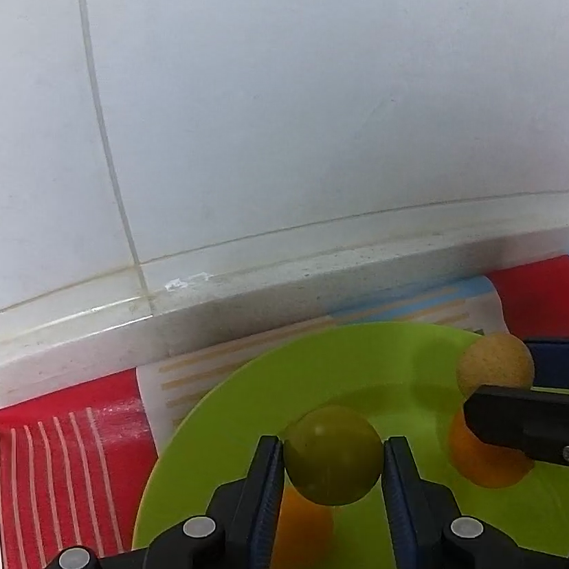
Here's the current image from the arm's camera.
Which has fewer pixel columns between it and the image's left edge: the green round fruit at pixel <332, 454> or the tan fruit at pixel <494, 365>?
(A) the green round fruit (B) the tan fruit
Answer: A
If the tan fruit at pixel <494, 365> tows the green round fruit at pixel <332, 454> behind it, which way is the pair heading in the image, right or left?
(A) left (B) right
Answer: B
